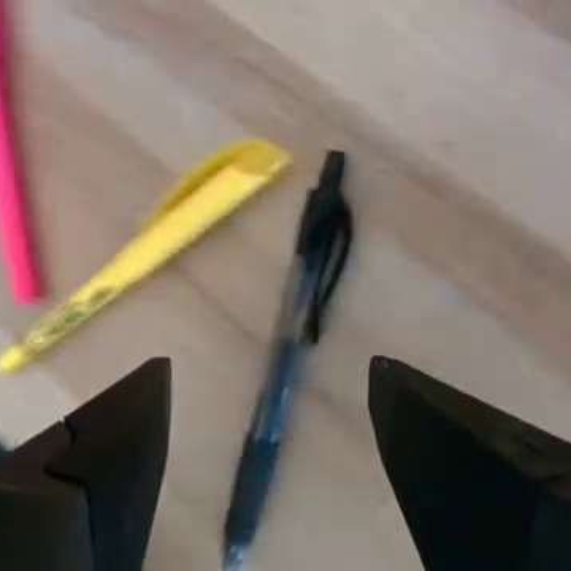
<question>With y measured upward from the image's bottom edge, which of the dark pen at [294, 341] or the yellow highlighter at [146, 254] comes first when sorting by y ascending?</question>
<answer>the dark pen</answer>
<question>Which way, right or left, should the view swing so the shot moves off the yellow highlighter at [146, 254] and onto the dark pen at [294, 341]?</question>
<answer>right</answer>
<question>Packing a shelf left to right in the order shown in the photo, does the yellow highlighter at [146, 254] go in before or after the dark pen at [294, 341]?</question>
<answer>before</answer>
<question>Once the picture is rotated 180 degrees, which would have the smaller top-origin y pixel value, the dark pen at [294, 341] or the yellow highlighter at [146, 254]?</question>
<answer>the dark pen</answer>
